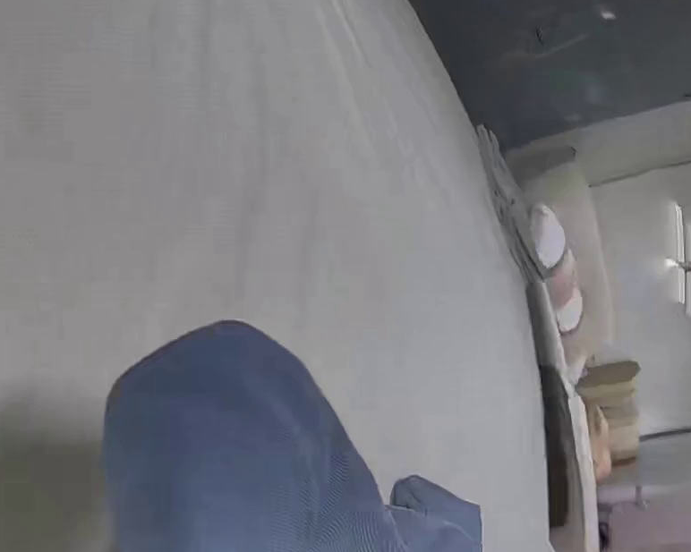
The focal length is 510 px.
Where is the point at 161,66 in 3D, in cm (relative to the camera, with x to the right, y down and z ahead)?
(-7.3, -9.3, 20.0)

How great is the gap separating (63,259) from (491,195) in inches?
45.58

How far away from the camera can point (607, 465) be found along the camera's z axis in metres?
5.197

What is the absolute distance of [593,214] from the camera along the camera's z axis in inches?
127.19

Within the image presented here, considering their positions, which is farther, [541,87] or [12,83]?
[541,87]

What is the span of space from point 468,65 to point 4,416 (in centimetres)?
310.5

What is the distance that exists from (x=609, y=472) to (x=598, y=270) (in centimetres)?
345.7

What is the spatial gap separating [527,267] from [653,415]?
4.881 m

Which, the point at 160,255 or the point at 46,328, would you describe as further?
the point at 160,255

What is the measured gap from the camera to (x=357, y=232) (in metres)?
0.342

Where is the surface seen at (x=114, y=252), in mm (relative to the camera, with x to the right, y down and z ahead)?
(-71, -9, 149)

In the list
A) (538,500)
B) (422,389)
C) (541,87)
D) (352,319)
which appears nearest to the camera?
(352,319)

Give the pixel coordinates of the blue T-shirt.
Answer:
(231, 483)

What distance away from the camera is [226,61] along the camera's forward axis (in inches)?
9.83

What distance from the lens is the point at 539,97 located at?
289.8cm

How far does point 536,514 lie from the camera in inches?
32.69

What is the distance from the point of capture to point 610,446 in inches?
204.24

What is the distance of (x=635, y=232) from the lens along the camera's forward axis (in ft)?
11.200
